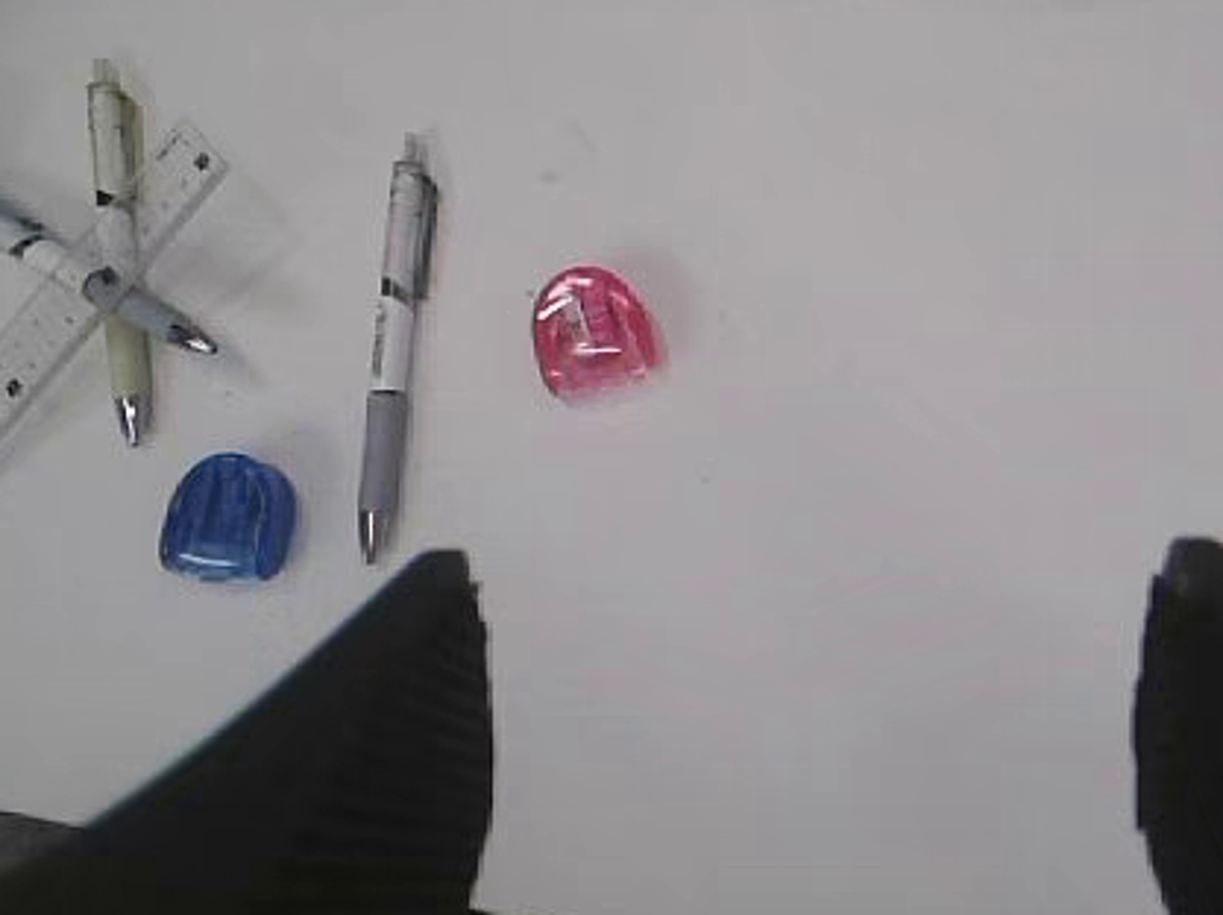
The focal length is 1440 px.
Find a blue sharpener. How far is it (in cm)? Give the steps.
Pixel: (230, 520)
Edge pixels: (228, 453), (228, 582)
Size in the image = 582 - 453 = 129 px
Physical size ~ 4.1 cm
Distance = focal length * physical size / size in the image = 1440 * 4.1 / 129 = 45.8 cm
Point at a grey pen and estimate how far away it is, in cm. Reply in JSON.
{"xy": [394, 344], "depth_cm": 48.2}
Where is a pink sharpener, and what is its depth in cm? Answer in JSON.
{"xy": [593, 338], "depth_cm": 46.8}
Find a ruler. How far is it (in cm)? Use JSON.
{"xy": [42, 370], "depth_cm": 48.5}
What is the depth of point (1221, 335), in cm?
46.3
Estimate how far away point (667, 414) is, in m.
0.47
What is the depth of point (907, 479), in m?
0.46
